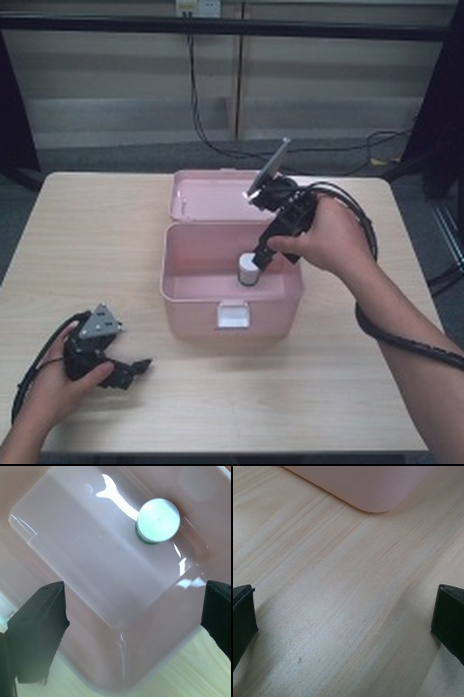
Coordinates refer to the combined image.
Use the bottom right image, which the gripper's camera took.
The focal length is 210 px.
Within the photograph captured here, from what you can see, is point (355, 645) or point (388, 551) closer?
point (355, 645)

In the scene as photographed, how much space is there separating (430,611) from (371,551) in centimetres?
5.3

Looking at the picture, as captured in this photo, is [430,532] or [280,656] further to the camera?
[430,532]

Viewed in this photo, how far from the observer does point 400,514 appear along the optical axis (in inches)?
6.53

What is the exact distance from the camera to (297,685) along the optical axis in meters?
0.103

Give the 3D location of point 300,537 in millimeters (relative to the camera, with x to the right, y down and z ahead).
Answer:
(-34, -31, 145)

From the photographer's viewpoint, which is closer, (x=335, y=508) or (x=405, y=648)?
(x=405, y=648)

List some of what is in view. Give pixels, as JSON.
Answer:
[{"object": "box", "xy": [370, 484]}]

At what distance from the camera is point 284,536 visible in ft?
0.472

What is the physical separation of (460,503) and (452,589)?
0.384 feet

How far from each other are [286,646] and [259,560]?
0.195 ft

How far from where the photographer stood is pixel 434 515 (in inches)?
6.66

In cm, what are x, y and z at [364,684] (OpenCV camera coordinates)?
(0.8, 5.2, 10.8)

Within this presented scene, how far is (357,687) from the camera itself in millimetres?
107

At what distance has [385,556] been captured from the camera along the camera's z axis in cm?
14.7

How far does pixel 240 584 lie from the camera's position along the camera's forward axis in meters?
0.124

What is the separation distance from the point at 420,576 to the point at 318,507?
0.293 feet

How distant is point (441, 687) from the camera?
0.371 ft
